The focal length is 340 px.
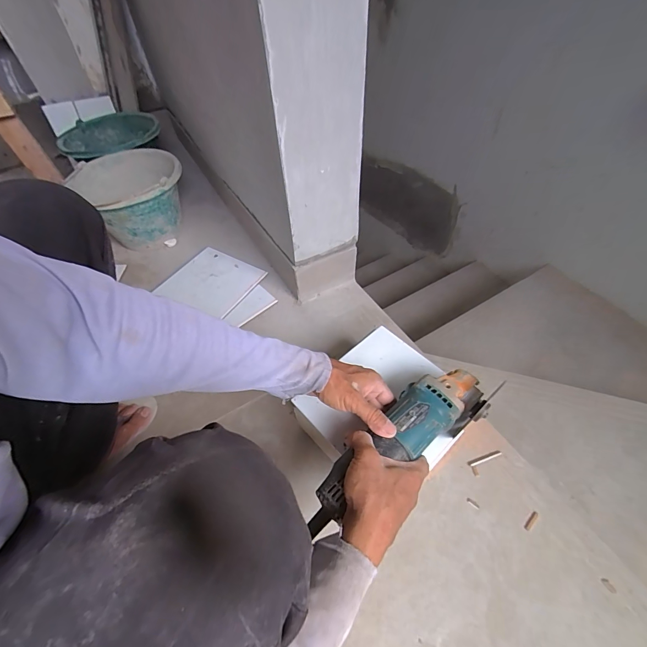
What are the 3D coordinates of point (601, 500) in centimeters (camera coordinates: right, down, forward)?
(50.6, 32.2, 61.6)

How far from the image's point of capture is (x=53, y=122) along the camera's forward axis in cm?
106.5

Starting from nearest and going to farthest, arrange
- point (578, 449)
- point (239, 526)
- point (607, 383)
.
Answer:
point (239, 526) < point (578, 449) < point (607, 383)

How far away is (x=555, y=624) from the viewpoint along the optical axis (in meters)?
0.405

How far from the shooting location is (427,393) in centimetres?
41.4

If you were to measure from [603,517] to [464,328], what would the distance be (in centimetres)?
58.5

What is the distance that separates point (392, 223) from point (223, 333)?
1748mm

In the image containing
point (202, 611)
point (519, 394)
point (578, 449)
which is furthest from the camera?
point (519, 394)

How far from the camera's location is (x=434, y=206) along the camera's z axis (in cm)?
161.9

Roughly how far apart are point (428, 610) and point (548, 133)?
4.655 feet

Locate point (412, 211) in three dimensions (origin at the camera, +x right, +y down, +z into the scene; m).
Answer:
(0.464, -0.585, 1.769)

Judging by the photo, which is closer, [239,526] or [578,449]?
[239,526]

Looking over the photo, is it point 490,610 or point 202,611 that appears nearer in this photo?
point 202,611

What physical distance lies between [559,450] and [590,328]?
51.9 cm

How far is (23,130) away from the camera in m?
0.825

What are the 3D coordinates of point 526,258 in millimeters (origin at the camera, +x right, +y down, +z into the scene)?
(911, -290, 1518)

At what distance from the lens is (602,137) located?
3.525 feet

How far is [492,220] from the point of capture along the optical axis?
58.92 inches

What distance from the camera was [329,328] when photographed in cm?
70.4

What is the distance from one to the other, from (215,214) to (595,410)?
1040 millimetres

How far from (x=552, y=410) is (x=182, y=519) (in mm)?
808

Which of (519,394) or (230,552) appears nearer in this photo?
(230,552)

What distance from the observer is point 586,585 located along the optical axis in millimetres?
425
